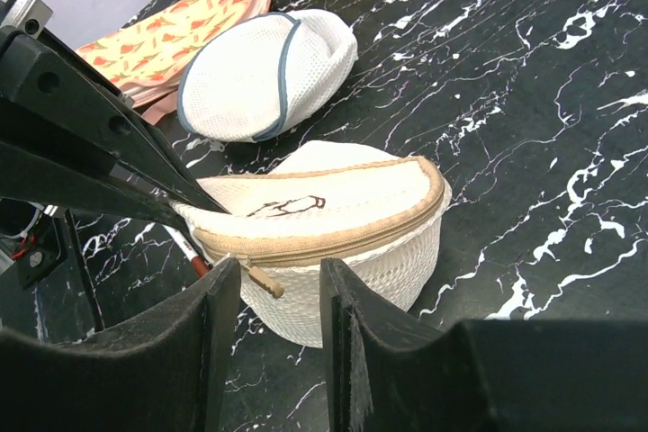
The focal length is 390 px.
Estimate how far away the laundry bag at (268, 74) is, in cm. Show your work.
Physical size ≈ 19.7 cm
Opposite edges: (179, 119), (352, 32)
Size in the image = √((352 − 179)² + (119 − 32)²) = 194 px
Depth = focal length × physical size / size in the image = 390 × 19.7 / 194 = 39.6 cm
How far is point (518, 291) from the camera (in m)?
0.27
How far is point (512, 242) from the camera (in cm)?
28.4
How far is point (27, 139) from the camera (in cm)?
15.4
